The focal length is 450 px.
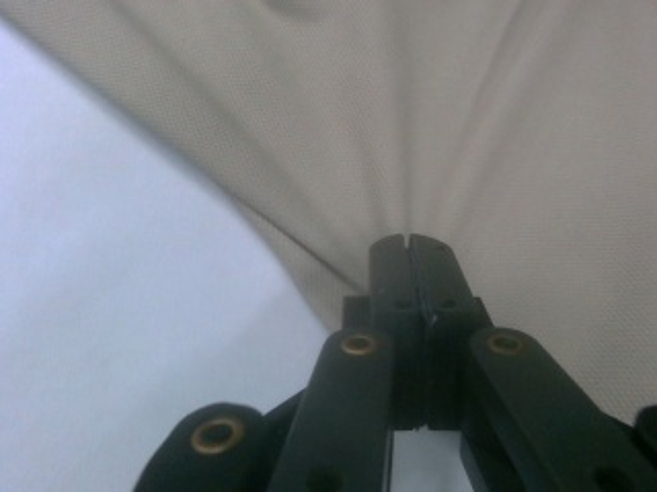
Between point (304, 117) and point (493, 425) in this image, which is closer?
point (493, 425)

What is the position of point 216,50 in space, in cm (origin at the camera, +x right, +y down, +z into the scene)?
(-2.9, -5.1, 11.9)

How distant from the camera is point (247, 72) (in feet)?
0.386

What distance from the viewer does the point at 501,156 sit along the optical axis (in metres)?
0.116

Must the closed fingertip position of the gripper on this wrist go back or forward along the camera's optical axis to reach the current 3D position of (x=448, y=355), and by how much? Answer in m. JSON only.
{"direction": "back", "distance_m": 0.038}

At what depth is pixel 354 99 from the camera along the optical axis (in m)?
0.119

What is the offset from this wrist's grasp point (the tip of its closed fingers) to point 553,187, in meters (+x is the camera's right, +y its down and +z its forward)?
(0.041, -0.023, 0.002)

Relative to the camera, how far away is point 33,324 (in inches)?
4.43

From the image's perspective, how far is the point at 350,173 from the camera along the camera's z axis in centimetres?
10.9

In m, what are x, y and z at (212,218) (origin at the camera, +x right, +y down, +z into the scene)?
(-0.027, -0.007, 0.109)

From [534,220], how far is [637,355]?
39 mm

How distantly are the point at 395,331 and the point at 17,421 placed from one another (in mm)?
89

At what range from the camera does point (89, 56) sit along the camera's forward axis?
0.419ft

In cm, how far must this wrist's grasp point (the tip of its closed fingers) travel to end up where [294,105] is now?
5.2

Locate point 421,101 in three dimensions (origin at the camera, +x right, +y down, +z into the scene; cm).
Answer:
(2.6, -4.0, 12.1)

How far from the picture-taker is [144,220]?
122mm

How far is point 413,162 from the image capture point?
4.40 inches

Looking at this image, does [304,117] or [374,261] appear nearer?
[374,261]

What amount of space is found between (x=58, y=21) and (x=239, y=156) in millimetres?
88

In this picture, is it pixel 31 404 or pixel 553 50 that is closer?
pixel 31 404

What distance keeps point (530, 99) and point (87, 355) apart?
0.135 metres

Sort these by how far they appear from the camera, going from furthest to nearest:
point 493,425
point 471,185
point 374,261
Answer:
point 471,185
point 374,261
point 493,425

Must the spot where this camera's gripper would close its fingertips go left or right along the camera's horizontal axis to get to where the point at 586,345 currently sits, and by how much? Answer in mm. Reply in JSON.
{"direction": "right", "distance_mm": 40}

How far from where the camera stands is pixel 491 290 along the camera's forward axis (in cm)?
10.2

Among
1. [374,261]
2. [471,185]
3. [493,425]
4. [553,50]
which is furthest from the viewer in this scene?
[553,50]

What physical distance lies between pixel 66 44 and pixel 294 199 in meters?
0.094

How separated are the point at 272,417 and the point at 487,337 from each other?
3.5 cm
